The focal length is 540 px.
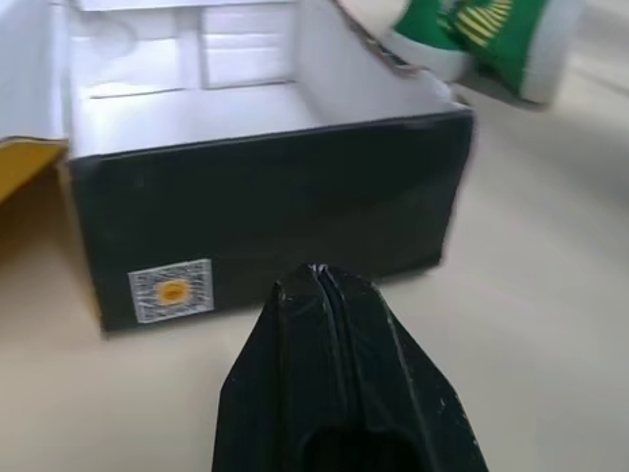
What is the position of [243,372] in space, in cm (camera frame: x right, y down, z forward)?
(-0.9, 1.8, 7.0)

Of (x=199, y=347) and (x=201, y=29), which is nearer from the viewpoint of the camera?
(x=199, y=347)

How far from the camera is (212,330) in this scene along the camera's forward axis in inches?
7.40

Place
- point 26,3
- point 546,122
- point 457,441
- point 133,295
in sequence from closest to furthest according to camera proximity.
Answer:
point 457,441 < point 133,295 < point 26,3 < point 546,122

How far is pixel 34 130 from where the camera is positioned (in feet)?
0.50

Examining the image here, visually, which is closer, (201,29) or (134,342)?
(134,342)

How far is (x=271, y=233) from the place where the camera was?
17.7 centimetres

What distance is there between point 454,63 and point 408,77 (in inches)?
6.85

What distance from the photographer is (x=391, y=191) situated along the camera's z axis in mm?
186

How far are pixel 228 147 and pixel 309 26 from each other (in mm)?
174

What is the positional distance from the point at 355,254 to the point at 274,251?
33 mm

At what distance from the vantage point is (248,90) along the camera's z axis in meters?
0.33

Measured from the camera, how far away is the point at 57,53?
192 mm

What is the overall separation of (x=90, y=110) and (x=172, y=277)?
168mm

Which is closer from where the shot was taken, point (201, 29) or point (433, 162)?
point (433, 162)

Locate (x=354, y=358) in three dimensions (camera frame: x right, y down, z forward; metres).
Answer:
(0.005, 0.015, 0.067)

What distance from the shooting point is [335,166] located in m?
0.17

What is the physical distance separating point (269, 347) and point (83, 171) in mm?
95

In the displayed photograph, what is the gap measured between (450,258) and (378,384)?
0.17 m

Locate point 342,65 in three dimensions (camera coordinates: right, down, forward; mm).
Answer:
(13, -84, 267)

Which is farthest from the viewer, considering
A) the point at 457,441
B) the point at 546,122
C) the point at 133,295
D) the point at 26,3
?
the point at 546,122

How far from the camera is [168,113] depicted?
0.30m

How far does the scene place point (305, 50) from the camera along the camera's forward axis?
0.31 meters
